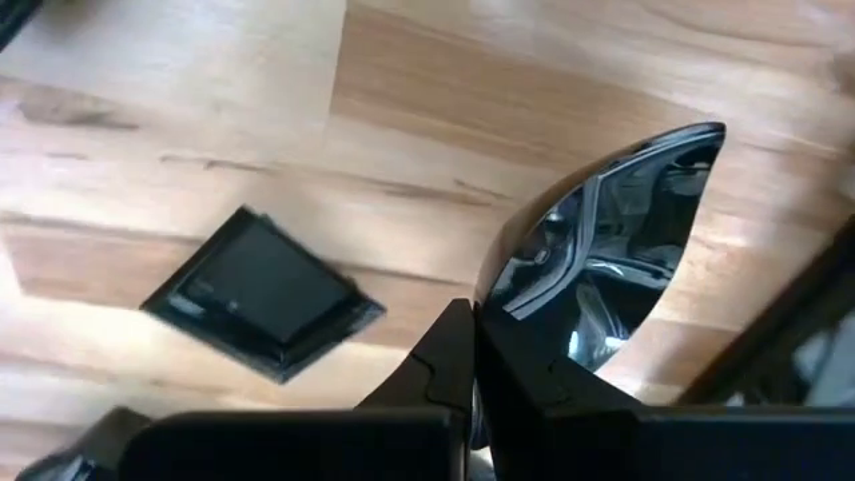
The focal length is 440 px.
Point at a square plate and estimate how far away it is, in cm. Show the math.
Pixel: (261, 297)
Endpoints: (193, 255), (325, 353)
Apparent span = √((325 - 193)² + (353 - 255)²) = 164 px
Real span ≈ 6.5 cm
Depth = focal length · real span / apparent span = 440 · 6.5 / 164 = 17.4 cm
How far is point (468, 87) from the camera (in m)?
0.131
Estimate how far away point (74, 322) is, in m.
0.173
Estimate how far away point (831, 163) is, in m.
0.156
